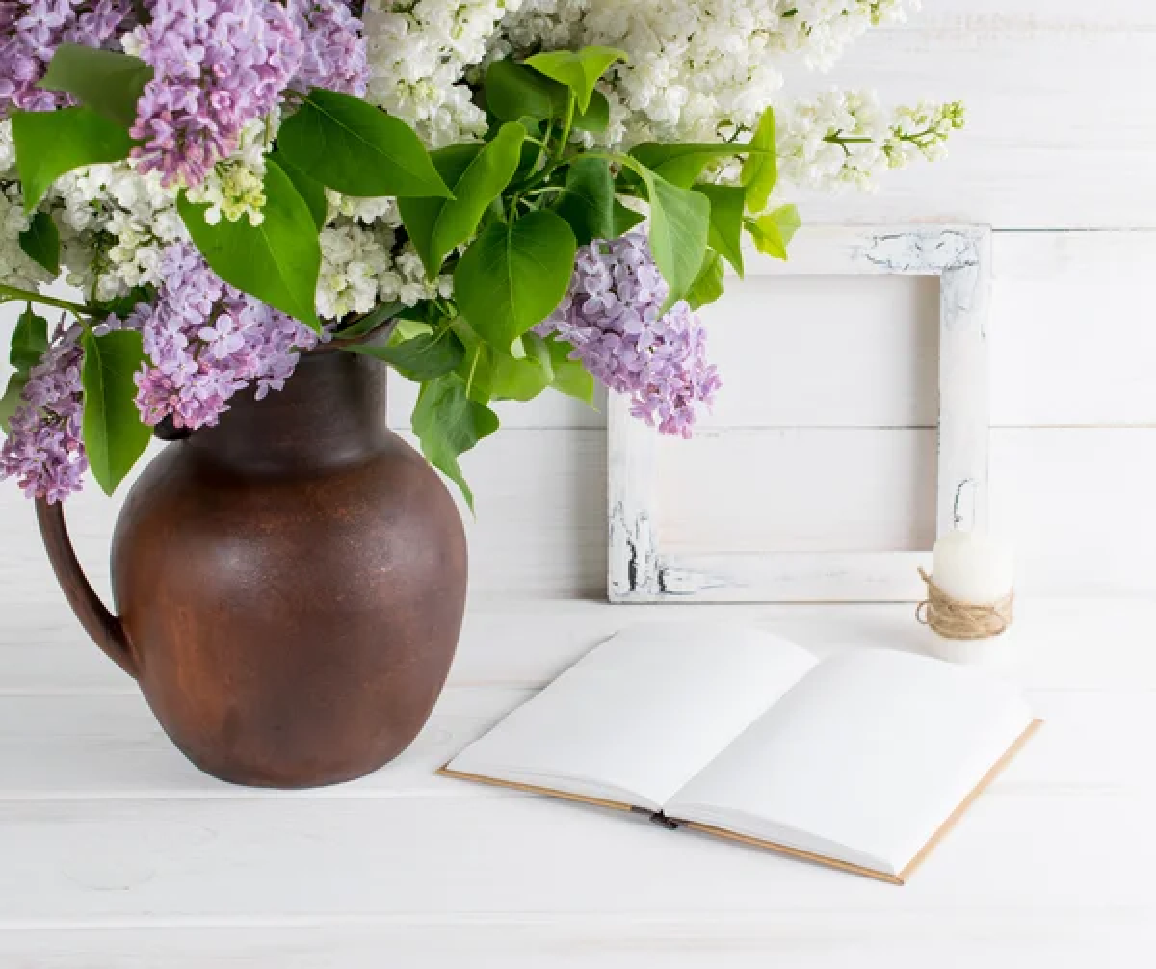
Operator: the white candle at 973,567, width
Reply in plain English.
Robot: The physical width of the white candle at 973,567 comes out to 0.05m.
Operator: the brown ceramic jug at 284,584, width
Reply in plain English.
Robot: The physical width of the brown ceramic jug at 284,584 comes out to 0.21m.
Operator: Who is nearer to the camera, the twine tied around candle at 962,613 or the brown ceramic jug at 284,584? Reply in plain English.
Robot: For the twine tied around candle at 962,613 versus the brown ceramic jug at 284,584, closer to the camera is the brown ceramic jug.
Operator: Checking: how far is the open book at 765,740 from my camera right now? Reply in plain English.
Robot: From where the picture was taken, the open book at 765,740 is about 1.29m away.
Operator: The white candle at 973,567 is how far from the camera? Reply in plain English.
Robot: Looking through the camera, the white candle at 973,567 is about 1.44m away.
Operator: What's the real length of the twine tied around candle at 962,613, longest dimension? Reply in plain English.
Robot: The object referred to as the twine tied around candle at 962,613 is roughly 0.05m long.
